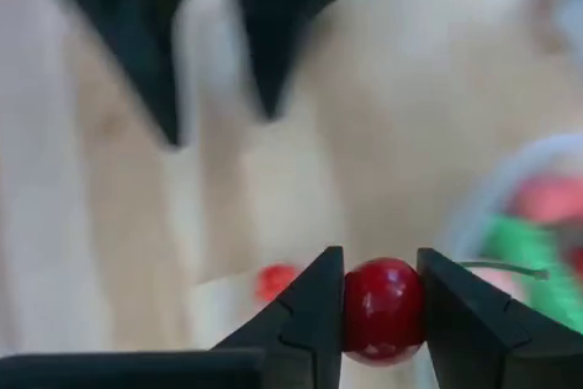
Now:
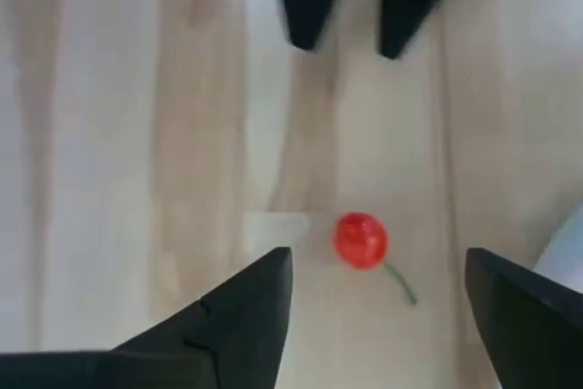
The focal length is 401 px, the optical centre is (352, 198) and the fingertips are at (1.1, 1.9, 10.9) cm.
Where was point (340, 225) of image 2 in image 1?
[263, 278]
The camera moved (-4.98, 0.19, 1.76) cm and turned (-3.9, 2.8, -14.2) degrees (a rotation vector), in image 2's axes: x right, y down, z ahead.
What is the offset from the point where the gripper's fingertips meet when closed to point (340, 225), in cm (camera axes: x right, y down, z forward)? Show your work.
Same point in image 1: (263, 278)
Lens distortion: small
Corrected for the turn = (263, 278) rotated by (3.9, -2.8, 14.2) degrees = (230, 224)
Shift in x = 230 - 340 = -110 px
Pixels from centre = 230 - 352 = -122 px
Depth = (focal length · move right - pixels from centre · move ahead) / shift = (401 · (-4.98) - (-122) · 1.76) / (-110) = (-1996.98 - (-214.72)) / (-110) = -1782.26 / (-110) = 16.2 cm
Right of the camera = (x - centre x) · depth / focal length = (340 - 352) · 16.2 / 401 = -0.5 cm
Down from the camera = (y - centre y) · depth / focal length = (225 - 198) · 16.2 / 401 = 1.1 cm
From the fingertips = (right, down, depth) - fingertips = (-0.5, 1.1, 16.2) - (1.1, 1.9, 10.9) = (-1.6, -0.8, 5.3) cm
Would closing now pinch that exact spot? no
